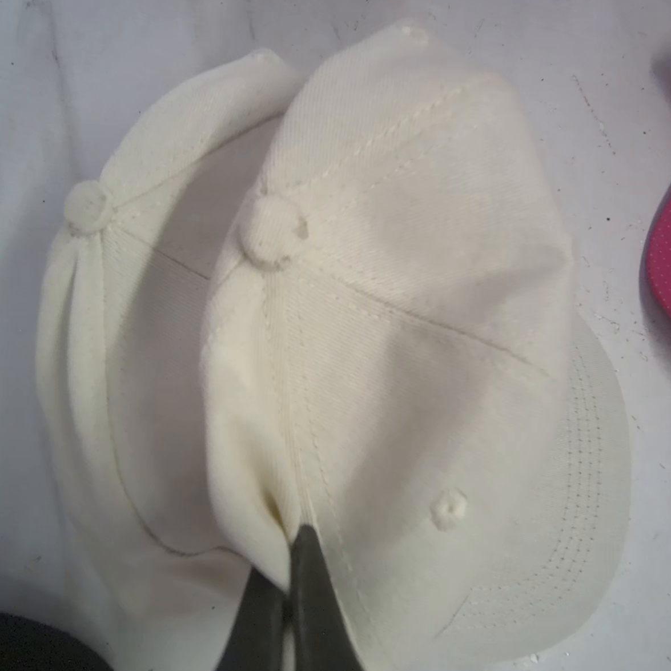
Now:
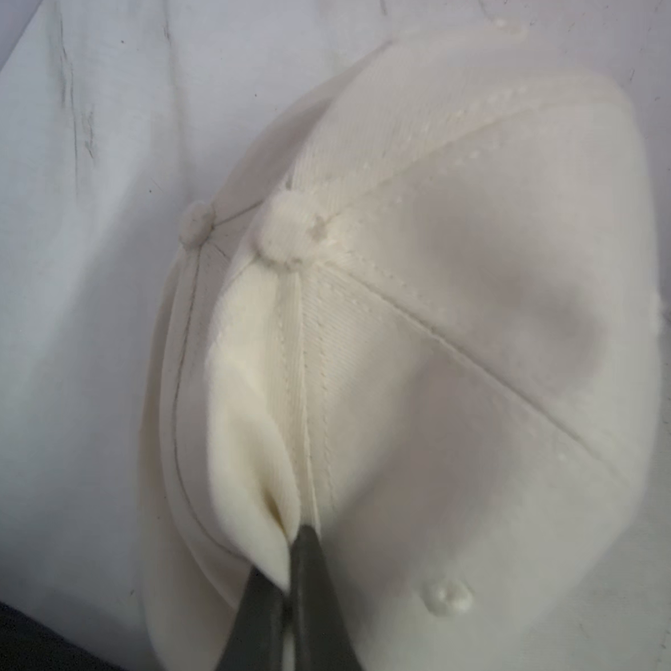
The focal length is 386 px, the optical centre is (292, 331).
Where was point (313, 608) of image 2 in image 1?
on the gripper
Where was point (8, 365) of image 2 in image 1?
out of view
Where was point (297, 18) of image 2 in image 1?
[175, 41]
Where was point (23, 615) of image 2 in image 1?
out of view
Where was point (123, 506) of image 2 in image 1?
[28, 484]
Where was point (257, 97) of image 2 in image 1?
[140, 113]
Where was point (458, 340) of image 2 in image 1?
moved
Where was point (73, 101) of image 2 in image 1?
out of view
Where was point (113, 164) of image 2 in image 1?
[7, 178]
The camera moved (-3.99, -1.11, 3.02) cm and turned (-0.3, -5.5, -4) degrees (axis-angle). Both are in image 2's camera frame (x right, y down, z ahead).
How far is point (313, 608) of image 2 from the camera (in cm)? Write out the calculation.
Same point in image 1: it moves with the camera, so can't triangulate
Depth ≈ 6.7 cm
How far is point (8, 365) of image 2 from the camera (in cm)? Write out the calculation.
Same point in image 1: out of view, so can't triangulate
Depth ≈ 18.0 cm
